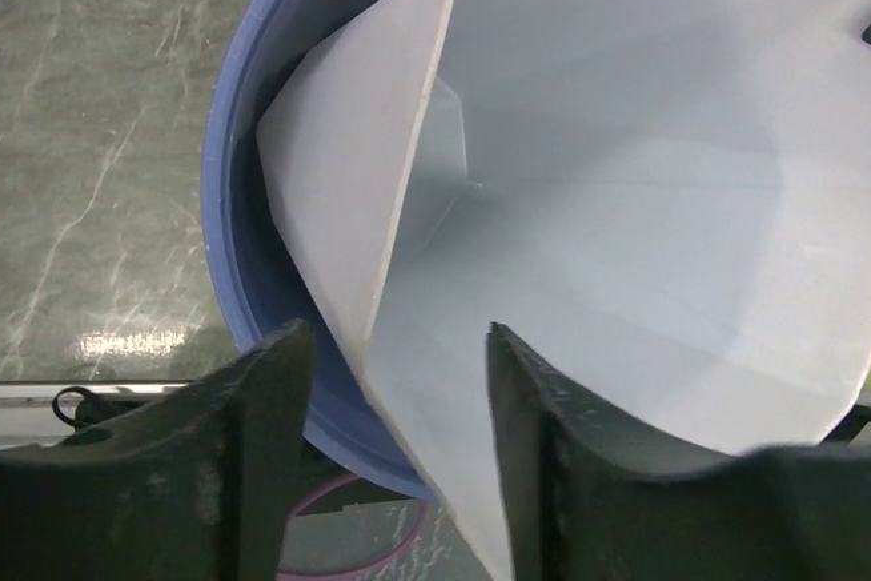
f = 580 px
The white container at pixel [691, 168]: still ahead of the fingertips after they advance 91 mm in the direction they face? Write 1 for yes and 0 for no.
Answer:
1
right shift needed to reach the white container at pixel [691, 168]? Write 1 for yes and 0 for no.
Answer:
1
